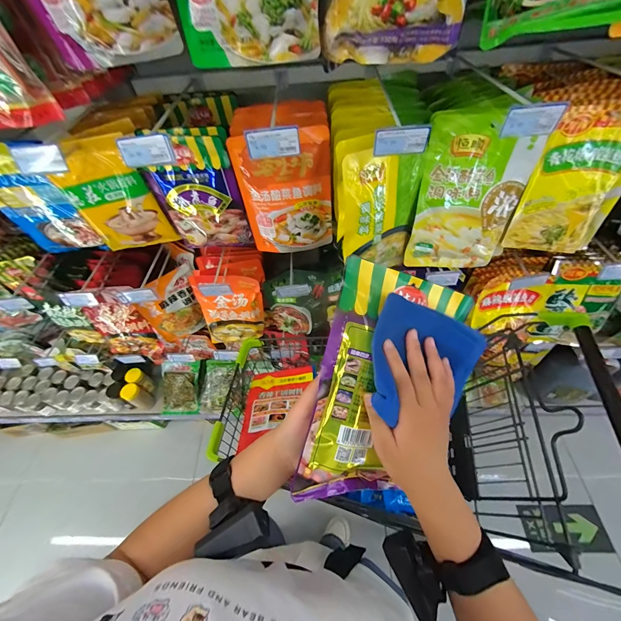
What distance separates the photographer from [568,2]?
377 mm

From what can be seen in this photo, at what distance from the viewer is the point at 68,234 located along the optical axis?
736mm

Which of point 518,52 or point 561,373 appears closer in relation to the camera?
point 518,52

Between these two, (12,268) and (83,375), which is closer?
(12,268)

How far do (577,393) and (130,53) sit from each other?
1604 millimetres

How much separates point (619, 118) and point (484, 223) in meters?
0.248

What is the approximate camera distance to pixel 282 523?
118.6 centimetres

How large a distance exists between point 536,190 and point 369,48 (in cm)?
42.7

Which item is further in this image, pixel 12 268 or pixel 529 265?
pixel 12 268

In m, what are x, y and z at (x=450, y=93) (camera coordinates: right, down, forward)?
(0.276, -0.429, 0.581)

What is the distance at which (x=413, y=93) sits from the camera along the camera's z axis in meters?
0.614

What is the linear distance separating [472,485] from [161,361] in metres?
1.237

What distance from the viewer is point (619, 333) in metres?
0.886

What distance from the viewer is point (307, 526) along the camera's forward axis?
3.861 feet

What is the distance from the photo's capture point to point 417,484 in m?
0.295

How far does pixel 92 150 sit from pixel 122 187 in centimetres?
7.5

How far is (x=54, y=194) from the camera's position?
651 millimetres

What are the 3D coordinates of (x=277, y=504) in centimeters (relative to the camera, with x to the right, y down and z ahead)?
(-13.4, 79.6, 120.6)

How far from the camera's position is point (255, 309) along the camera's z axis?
0.906 metres

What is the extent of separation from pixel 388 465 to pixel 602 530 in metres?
1.477

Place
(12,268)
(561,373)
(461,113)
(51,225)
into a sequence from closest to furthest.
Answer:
(461,113) < (51,225) < (12,268) < (561,373)

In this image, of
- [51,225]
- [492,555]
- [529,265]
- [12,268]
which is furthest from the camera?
[12,268]

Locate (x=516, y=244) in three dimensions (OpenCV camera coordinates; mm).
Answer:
(465, -149, 661)
